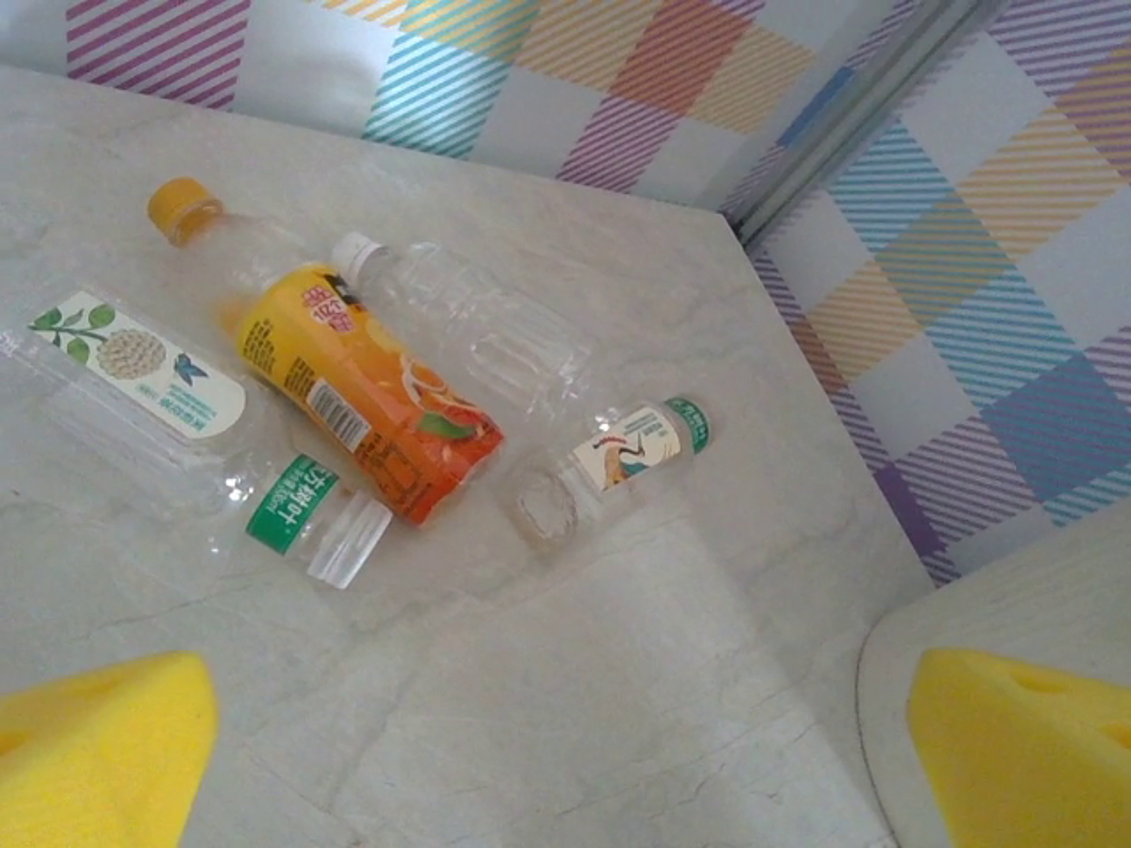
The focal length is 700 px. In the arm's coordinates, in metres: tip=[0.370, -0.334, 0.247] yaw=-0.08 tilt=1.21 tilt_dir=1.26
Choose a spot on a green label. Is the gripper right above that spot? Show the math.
Green label: pixel (290, 504)
Going straight down, the gripper lands: below the picture
Offset right in the picture ≈ -0.021 m
Offset up in the picture ≈ 0.120 m
Picture right, in the arm's axes = (cos(yaw), sin(yaw)) = (cos(-0.08), sin(-0.08)) = (0.997, -0.080)
Picture up, in the arm's axes = (-sin(yaw), cos(yaw)) = (0.080, 0.997)
Move = offset right * picture right + offset up * picture up = -0.021 * (0.997, -0.080) + 0.120 * (0.080, 0.997) = (-0.011, 0.121) m
Goal = tip + move = (0.370, -0.334) + (-0.011, 0.121) = (0.359, -0.213) m
Length of the move = sqrt((-0.011)^2 + 0.121^2) = 0.121 m
Lined up (within 0.02 m)? 0.121 >= 0.02, so no
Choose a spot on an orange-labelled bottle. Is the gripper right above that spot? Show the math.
Orange-labelled bottle: pixel (363, 398)
Going straight down, the gripper lands: below the picture
Offset right in the picture ≈ -0.004 m
Offset up in the picture ≈ 0.176 m
Picture right, in the arm's axes = (cos(yaw), sin(yaw)) = (cos(-0.08), sin(-0.08)) = (0.997, -0.080)
Picture up, in the arm's axes = (-sin(yaw), cos(yaw)) = (0.080, 0.997)
Move = offset right * picture right + offset up * picture up = -0.004 * (0.997, -0.080) + 0.176 * (0.080, 0.997) = (0.010, 0.176) m
Goal = tip + move = (0.370, -0.334) + (0.010, 0.176) = (0.380, -0.158) m
Length of the move = sqrt(0.010^2 + 0.176^2) = 0.176 m
Lined up (within 0.02 m)? 0.176 >= 0.02, so no
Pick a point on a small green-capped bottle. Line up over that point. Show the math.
Small green-capped bottle: pixel (622, 456)
Going straight down, the gripper lands: below the picture
Offset right in the picture ≈ 0.130 m
Offset up in the picture ≈ 0.187 m
Picture right, in the arm's axes = (cos(yaw), sin(yaw)) = (cos(-0.08), sin(-0.08)) = (0.997, -0.080)
Picture up, in the arm's axes = (-sin(yaw), cos(yaw)) = (0.080, 0.997)
Move = offset right * picture right + offset up * picture up = 0.130 * (0.997, -0.080) + 0.187 * (0.080, 0.997) = (0.145, 0.176) m
Goal = tip + move = (0.370, -0.334) + (0.145, 0.176) = (0.515, -0.158) m
Length of the move = sqrt(0.145^2 + 0.176^2) = 0.228 m
Lined up already (within 0.02 m)? 0.228 >= 0.02, so no
